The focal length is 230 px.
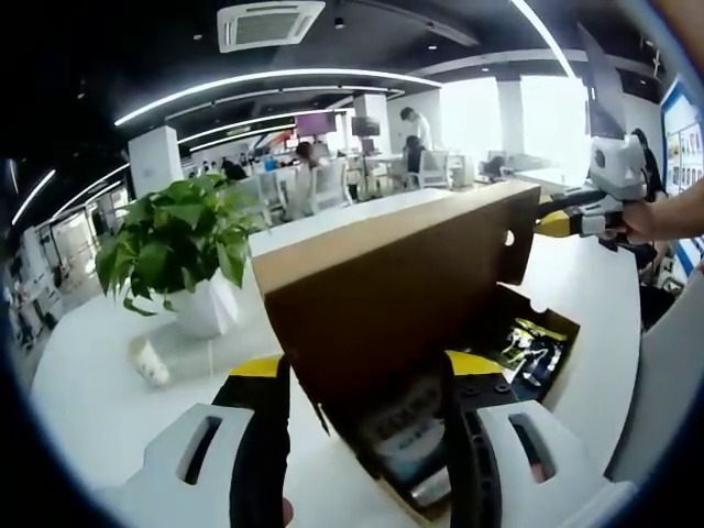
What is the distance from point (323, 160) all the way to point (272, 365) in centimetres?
237.2

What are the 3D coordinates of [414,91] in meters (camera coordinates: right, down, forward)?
(1.458, -4.560, 5.256)

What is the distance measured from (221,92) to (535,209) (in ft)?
17.79

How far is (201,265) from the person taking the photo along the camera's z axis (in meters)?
0.32

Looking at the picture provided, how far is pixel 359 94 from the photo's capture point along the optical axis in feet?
17.87

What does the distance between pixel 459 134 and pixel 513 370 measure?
5850 mm

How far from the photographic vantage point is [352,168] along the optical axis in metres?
4.73

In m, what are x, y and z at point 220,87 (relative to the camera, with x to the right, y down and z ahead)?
(-2.768, -3.276, 3.034)

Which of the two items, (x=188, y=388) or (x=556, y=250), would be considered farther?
(x=556, y=250)

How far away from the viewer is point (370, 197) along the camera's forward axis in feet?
13.58

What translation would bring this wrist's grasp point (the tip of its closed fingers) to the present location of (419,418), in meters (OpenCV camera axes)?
(0.058, 0.106, 0.054)

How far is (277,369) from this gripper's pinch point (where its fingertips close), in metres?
0.05

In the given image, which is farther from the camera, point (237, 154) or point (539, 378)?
point (237, 154)

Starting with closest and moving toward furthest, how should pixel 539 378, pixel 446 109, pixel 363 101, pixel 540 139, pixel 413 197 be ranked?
pixel 539 378
pixel 413 197
pixel 540 139
pixel 446 109
pixel 363 101

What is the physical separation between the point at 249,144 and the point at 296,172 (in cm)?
482.6

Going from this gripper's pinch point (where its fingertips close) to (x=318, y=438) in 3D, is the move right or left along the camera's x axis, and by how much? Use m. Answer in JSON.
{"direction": "left", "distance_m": 0.050}

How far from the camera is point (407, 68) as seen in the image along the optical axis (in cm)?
414.7

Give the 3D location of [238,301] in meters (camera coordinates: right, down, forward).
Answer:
(-0.289, 0.110, 0.484)

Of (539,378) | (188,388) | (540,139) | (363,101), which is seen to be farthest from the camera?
(363,101)

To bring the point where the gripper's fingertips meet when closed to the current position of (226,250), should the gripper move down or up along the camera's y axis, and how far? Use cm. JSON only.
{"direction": "up", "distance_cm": 5.7}

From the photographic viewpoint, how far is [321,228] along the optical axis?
2.827ft

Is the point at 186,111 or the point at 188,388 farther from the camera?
the point at 186,111

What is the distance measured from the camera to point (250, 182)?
202.6 cm

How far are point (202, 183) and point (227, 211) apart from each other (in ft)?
0.44

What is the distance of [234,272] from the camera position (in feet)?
0.97

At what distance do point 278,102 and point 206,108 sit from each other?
2068 mm

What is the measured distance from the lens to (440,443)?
0.494ft
